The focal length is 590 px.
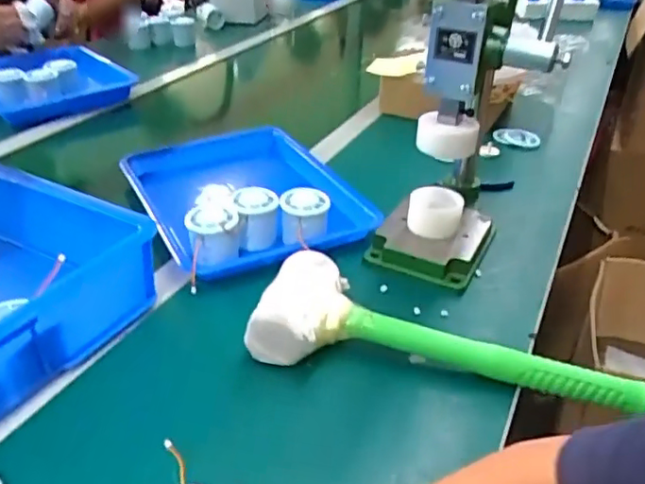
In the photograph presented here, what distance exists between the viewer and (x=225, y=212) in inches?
25.58

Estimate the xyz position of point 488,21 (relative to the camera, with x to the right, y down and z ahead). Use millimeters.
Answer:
(154, -205, 554)

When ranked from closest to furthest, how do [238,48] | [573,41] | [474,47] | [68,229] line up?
[474,47] → [68,229] → [573,41] → [238,48]

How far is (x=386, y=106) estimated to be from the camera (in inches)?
39.67

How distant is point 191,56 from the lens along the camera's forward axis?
1.48 meters

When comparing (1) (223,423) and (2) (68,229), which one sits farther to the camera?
(2) (68,229)

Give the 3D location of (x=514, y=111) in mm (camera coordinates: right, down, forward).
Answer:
(334, -228, 1042)

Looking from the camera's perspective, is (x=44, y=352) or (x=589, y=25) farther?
(x=589, y=25)

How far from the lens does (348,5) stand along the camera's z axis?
5.589 feet

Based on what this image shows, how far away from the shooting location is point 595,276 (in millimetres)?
1254

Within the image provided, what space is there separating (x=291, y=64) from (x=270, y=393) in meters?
1.42

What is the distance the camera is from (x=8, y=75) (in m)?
1.00

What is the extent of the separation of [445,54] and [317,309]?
27.5 cm

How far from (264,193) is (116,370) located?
0.854ft

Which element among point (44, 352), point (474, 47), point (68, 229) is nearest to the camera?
point (44, 352)

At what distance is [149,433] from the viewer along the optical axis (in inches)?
19.27

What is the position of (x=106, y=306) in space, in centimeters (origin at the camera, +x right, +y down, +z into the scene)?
(-20.1, 6.0, 54.8)

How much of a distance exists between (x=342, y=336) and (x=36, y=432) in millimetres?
264

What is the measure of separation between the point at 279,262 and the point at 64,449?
28.3 centimetres

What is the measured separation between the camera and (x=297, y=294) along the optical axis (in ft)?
1.79

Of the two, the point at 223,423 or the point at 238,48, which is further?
the point at 238,48

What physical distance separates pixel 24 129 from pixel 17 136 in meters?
0.02

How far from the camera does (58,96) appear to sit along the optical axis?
1.02m
